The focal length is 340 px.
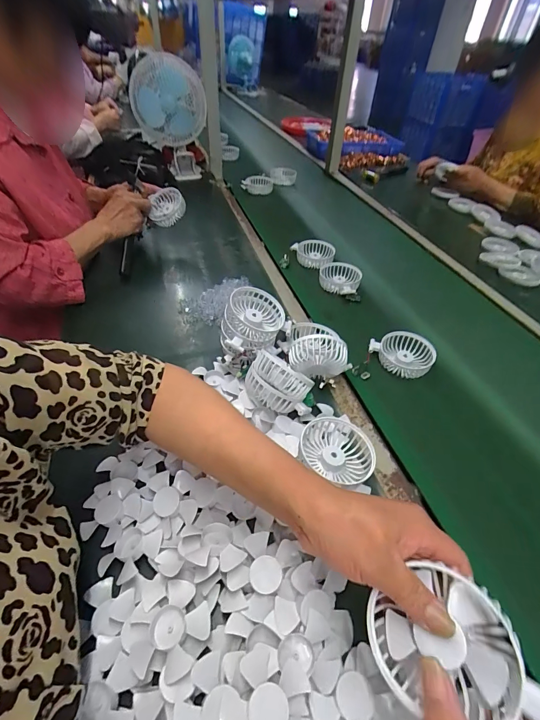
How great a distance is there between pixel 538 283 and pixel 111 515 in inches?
36.76

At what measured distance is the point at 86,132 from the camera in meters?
1.211

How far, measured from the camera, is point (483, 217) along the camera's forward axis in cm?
98.9

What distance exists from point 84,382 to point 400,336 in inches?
19.66

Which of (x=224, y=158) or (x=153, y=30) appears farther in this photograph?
(x=153, y=30)

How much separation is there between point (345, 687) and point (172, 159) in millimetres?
1276

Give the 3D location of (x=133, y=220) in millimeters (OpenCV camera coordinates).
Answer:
(-282, -290, 708)

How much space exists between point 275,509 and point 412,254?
0.851 meters

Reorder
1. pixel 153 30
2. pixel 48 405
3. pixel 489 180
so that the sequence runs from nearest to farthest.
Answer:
pixel 48 405 < pixel 489 180 < pixel 153 30

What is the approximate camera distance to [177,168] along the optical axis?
43.81 inches

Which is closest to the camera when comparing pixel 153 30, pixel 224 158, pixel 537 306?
pixel 537 306

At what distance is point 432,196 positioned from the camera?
109.9 centimetres

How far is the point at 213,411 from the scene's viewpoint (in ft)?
1.061

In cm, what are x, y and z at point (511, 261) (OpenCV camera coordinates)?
(56.4, -23.0, 80.0)

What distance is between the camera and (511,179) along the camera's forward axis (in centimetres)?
105.2

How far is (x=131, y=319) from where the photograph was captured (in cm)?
66.1

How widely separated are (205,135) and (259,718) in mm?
1416

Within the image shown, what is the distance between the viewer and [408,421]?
518mm

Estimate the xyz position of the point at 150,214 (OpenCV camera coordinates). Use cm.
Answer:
(-26.6, -32.3, 76.0)

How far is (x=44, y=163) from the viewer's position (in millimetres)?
648

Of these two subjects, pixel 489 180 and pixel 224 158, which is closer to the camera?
pixel 489 180

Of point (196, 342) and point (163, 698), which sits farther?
point (196, 342)
